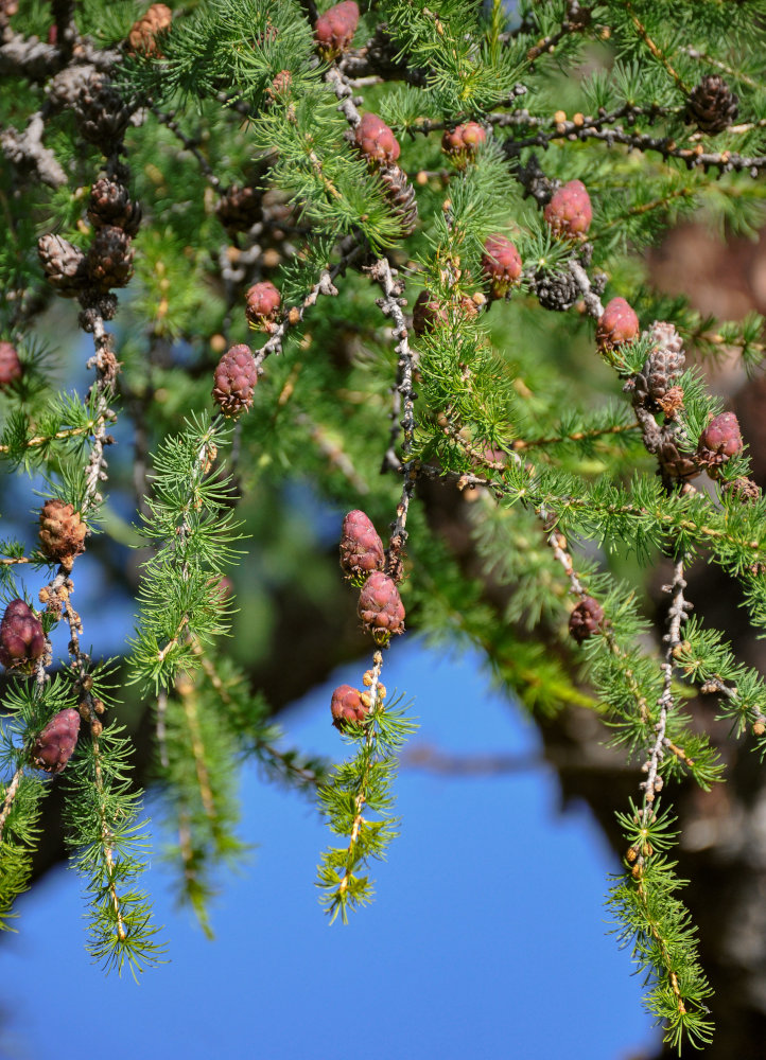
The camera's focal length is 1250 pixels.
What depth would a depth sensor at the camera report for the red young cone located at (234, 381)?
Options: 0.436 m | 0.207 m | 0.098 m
0.436 m
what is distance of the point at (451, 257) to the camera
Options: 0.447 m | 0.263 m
0.447 m
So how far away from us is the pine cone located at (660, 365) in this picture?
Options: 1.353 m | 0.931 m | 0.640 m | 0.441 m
0.441 m
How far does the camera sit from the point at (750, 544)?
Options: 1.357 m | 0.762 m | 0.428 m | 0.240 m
0.428 m
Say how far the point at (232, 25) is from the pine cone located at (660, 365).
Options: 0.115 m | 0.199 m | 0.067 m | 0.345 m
0.199 m
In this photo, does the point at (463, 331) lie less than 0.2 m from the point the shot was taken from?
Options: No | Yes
No
